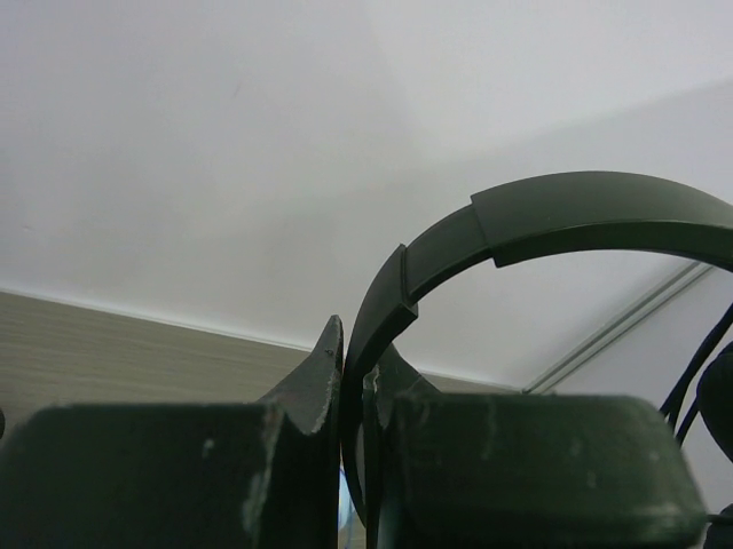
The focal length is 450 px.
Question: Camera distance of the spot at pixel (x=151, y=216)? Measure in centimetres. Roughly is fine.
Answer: Roughly 57 cm

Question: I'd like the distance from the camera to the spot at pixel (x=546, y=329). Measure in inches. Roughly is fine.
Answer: Roughly 35 in

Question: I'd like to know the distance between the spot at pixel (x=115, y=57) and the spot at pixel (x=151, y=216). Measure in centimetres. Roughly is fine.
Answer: Roughly 19 cm

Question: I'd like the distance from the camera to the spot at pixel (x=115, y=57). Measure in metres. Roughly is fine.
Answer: Roughly 0.44 m

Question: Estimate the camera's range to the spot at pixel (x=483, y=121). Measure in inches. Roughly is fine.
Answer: Roughly 22 in

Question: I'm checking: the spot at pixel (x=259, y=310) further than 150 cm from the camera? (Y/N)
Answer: N

